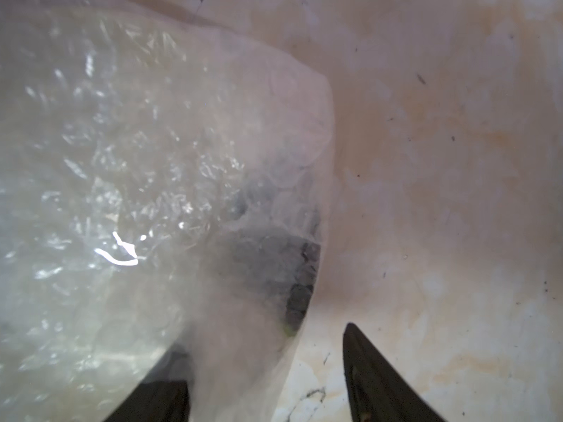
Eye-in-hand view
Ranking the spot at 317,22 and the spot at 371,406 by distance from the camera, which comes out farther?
The spot at 317,22.

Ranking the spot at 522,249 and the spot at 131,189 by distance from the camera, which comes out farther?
The spot at 522,249.

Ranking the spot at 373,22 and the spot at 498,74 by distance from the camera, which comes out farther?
The spot at 498,74.

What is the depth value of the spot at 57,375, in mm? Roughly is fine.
87mm.

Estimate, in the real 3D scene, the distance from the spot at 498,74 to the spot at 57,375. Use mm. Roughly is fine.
258mm.

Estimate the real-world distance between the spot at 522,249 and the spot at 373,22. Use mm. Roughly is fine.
164mm.

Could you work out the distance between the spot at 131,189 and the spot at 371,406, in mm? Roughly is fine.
106mm.

